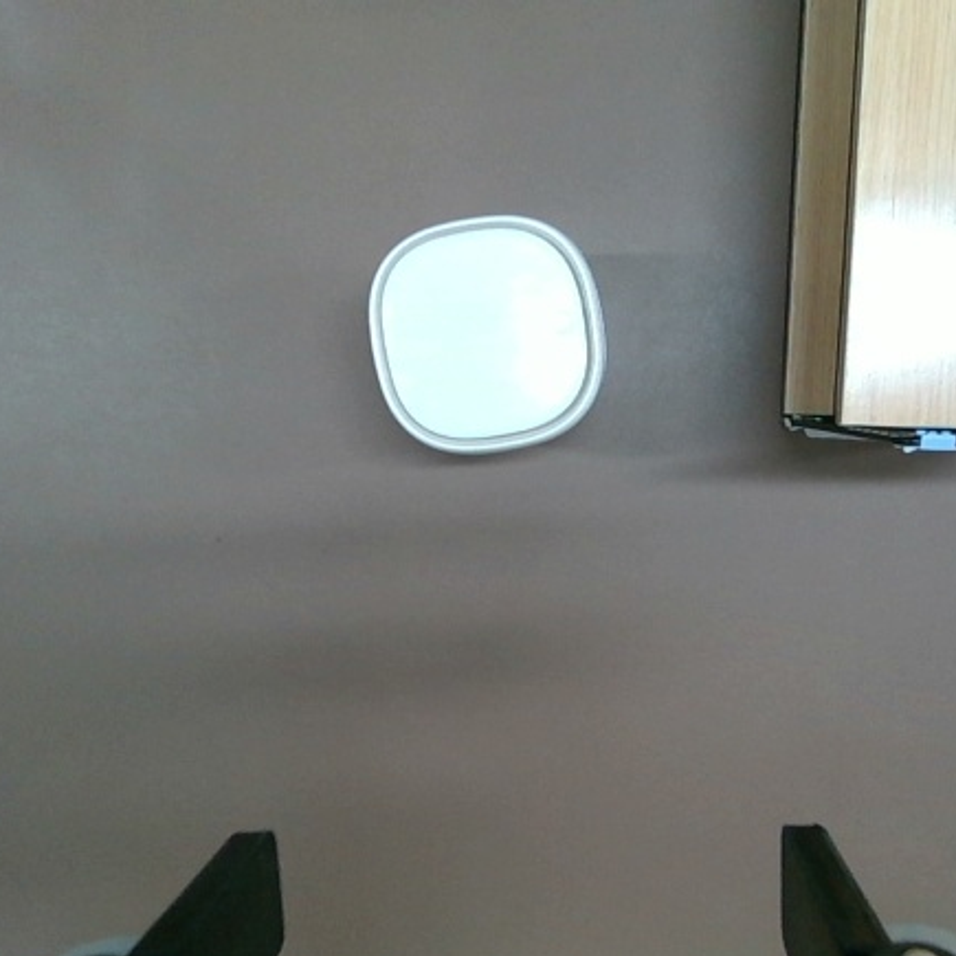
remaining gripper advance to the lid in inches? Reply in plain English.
13.6 in in the pointing direction.

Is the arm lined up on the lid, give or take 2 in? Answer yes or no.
no

